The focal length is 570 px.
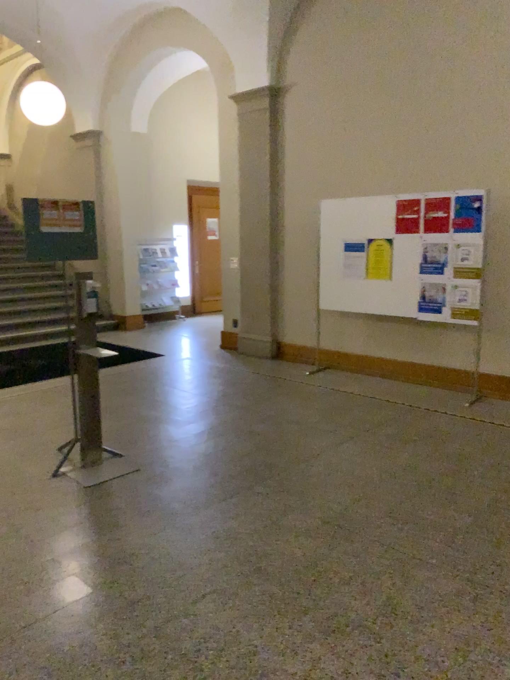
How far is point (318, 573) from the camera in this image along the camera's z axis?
2.63 m

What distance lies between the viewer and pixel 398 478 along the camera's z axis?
3.65 metres

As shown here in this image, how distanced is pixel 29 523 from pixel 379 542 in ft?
6.22

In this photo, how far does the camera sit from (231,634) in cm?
223

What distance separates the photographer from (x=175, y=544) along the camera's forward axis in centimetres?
289

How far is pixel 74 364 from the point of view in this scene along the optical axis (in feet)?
12.8

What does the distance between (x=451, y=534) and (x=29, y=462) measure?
2.80 meters

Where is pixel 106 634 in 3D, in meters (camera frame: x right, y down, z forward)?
(-0.59, 1.20, 2.25)

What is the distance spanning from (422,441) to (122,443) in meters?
2.26

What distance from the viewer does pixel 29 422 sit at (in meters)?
4.76

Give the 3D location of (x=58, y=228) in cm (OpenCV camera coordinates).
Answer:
(-131, -70, 381)

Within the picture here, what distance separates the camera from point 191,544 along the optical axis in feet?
9.48

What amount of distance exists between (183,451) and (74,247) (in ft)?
5.36

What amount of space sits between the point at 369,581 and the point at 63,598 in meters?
1.36

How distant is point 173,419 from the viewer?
189 inches

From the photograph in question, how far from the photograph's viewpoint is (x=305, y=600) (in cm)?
244

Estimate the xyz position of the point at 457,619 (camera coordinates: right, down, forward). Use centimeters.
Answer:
(83, 117, 232)
